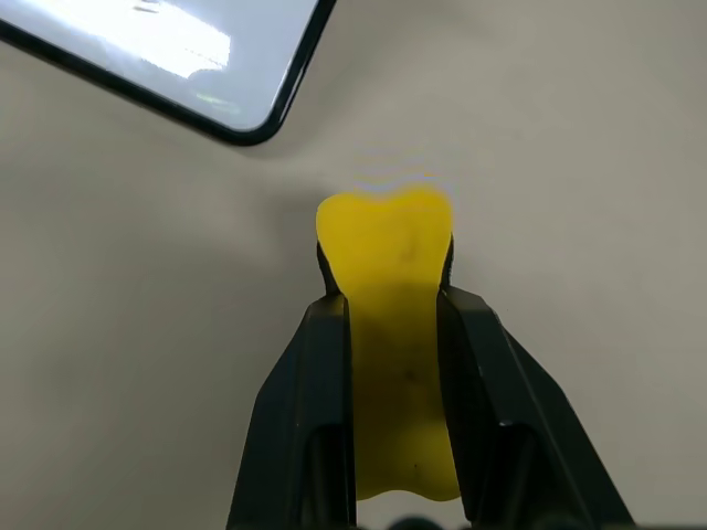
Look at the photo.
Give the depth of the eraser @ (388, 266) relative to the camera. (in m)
Depth: 0.097 m.
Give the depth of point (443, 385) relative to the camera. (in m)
Depth: 0.086 m.
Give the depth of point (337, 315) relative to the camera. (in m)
Depth: 0.077 m.
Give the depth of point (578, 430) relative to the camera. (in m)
Depth: 0.062 m.
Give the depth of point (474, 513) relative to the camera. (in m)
Depth: 0.071 m.
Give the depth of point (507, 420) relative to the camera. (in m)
Depth: 0.061 m.
